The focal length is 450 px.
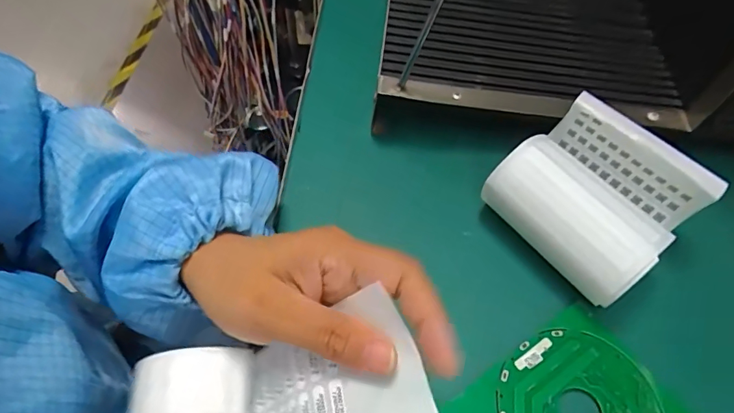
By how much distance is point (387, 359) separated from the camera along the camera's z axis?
17.0cm

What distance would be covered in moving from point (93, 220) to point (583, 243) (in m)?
0.256

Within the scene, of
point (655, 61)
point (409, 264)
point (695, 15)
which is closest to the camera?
point (409, 264)

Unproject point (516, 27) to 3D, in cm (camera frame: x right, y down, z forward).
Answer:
(11.9, -14.3, 35.8)

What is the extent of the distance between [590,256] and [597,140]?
0.260ft

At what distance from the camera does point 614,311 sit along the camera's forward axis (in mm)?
247

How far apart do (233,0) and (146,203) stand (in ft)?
2.061

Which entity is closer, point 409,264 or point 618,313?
point 409,264

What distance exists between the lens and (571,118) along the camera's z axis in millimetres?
270

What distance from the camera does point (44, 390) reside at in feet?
0.635

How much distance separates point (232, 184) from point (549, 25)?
27.8 centimetres

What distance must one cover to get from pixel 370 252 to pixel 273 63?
707 millimetres

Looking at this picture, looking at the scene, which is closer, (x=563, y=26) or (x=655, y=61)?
(x=563, y=26)

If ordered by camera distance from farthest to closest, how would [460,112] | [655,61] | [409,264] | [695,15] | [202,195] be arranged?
[655,61] → [695,15] → [460,112] → [202,195] → [409,264]

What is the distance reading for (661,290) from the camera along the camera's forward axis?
25.2cm

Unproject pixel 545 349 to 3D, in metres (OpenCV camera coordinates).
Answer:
(0.096, 0.077, 0.239)

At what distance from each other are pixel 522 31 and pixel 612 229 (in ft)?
0.669

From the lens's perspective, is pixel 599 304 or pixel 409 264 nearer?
pixel 409 264

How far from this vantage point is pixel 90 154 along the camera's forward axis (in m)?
0.257

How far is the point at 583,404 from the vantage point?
22.4 centimetres

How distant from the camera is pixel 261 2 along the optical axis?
2.450ft

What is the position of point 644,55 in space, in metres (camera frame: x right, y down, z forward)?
(0.254, -0.138, 0.406)

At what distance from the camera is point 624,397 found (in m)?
0.226
